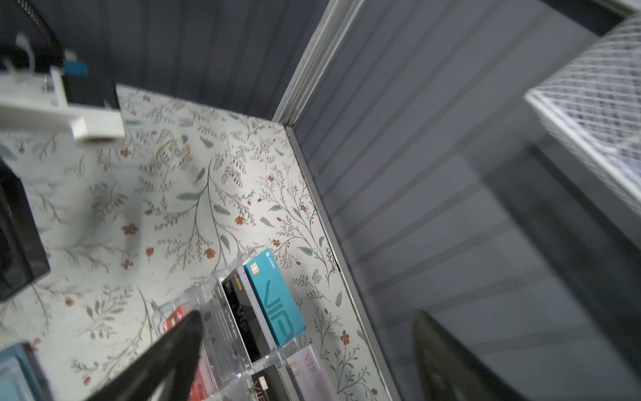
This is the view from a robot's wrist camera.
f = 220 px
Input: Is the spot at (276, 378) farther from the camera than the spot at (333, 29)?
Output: no
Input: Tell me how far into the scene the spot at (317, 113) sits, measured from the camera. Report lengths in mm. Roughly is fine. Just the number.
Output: 593
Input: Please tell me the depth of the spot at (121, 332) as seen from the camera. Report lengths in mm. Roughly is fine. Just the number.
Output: 244
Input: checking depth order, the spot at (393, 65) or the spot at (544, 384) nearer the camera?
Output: spot at (544, 384)
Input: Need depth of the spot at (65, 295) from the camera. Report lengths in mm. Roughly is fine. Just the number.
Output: 237
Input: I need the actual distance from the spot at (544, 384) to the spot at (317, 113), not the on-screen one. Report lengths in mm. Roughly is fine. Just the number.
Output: 580
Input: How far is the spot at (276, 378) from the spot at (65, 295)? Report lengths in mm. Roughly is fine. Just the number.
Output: 237
